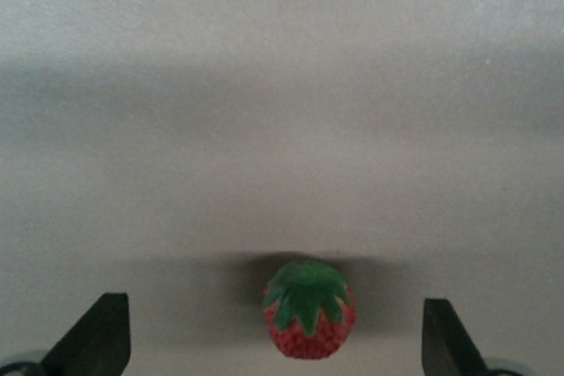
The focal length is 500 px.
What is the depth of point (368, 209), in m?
0.178
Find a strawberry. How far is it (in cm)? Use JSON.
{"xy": [308, 298], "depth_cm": 15.9}
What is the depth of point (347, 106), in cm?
17.2
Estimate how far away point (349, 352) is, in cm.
18.9
